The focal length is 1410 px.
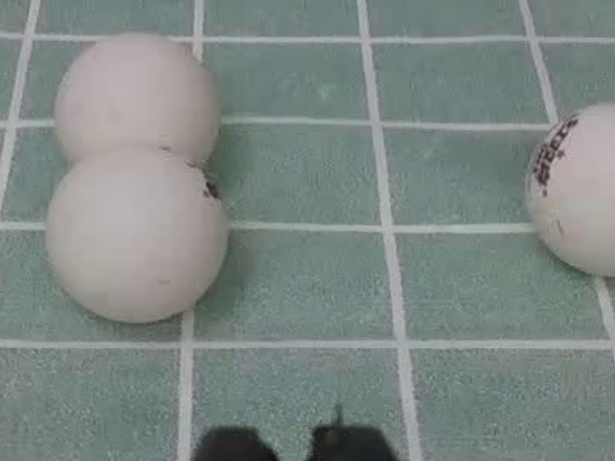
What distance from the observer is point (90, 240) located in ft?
0.963

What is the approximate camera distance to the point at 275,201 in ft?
1.141

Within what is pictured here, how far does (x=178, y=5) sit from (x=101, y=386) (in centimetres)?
14.5

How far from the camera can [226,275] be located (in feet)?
1.075

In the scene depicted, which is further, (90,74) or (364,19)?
(364,19)

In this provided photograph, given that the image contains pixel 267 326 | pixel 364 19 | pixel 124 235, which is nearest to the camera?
pixel 124 235

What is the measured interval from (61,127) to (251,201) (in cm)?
5.0

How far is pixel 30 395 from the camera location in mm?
300

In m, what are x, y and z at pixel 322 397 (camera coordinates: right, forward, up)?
(0.003, 0.303, -0.036)

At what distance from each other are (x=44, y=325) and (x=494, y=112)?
136 mm

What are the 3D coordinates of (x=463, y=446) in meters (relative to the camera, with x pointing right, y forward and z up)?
(0.032, 0.295, -0.044)

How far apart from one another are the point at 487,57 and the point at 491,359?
0.371ft

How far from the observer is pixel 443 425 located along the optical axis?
0.298m

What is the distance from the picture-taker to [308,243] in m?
0.337

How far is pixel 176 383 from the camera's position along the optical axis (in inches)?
11.95

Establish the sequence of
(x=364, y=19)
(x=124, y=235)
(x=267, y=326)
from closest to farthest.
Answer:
(x=124, y=235) < (x=267, y=326) < (x=364, y=19)

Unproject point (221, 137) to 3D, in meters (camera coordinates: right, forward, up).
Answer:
(-0.022, 0.365, 0.024)

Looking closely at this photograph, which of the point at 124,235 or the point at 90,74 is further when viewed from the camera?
the point at 90,74

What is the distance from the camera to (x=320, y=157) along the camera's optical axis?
0.360m

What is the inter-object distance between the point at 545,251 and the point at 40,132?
0.131 metres

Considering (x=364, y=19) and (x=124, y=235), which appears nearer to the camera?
(x=124, y=235)

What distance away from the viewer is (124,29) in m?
0.398

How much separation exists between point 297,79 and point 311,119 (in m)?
0.018
